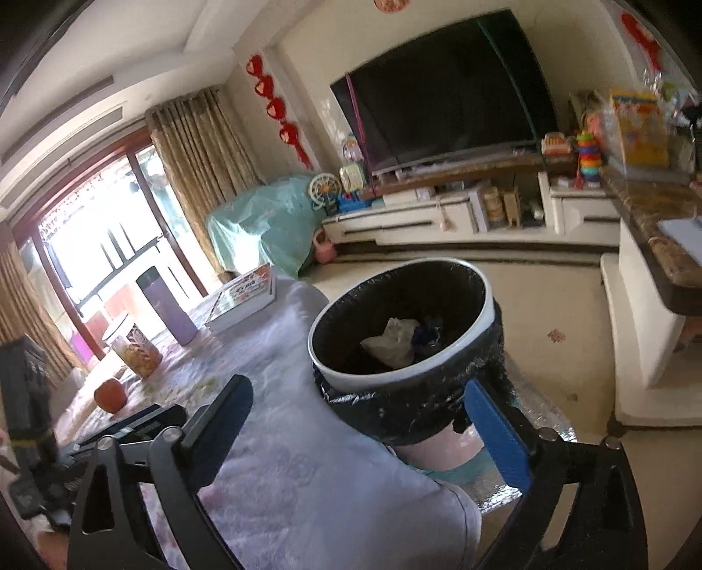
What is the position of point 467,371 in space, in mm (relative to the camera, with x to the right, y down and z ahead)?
(81, 50, 178)

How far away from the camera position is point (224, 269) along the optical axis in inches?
82.40

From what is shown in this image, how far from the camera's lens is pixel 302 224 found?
5.755 feet

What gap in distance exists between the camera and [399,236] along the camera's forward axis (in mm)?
1470

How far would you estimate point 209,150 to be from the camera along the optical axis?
1871 mm

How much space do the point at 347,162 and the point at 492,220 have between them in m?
1.138

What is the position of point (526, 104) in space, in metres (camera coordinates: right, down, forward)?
(0.782, -0.895, 0.803)

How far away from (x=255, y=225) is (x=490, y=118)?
156.4 centimetres

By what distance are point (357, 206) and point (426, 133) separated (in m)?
0.636

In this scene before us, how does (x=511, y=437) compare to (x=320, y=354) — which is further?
(x=320, y=354)

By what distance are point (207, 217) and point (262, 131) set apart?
882 millimetres

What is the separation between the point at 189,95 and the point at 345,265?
221.3cm

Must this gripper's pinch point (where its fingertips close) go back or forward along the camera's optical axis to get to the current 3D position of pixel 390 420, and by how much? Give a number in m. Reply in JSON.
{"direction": "forward", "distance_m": 0.053}

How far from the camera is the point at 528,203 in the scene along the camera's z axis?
3.613 ft

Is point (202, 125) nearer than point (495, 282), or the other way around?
point (495, 282)

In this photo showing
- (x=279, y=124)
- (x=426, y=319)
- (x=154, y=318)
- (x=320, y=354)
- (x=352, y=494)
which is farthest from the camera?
(x=154, y=318)

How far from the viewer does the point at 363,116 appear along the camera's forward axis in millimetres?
1332

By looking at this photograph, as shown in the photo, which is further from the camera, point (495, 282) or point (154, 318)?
point (154, 318)

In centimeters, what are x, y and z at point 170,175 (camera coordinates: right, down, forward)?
(-151.3, -102.6, 166.7)

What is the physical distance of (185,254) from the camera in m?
2.015

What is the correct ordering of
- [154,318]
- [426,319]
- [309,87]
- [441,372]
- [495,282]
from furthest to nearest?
[154,318] → [309,87] → [495,282] → [426,319] → [441,372]

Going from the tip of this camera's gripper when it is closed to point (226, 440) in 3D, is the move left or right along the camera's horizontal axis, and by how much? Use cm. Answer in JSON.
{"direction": "left", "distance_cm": 4.7}

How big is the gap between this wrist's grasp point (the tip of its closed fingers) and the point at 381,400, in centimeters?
6.4

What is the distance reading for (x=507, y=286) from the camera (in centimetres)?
90.8

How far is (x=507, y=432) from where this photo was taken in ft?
0.230

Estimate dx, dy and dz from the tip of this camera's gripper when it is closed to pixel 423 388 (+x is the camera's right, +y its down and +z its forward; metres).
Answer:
(0.047, 0.025, 0.050)

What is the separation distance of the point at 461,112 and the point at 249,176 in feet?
6.319
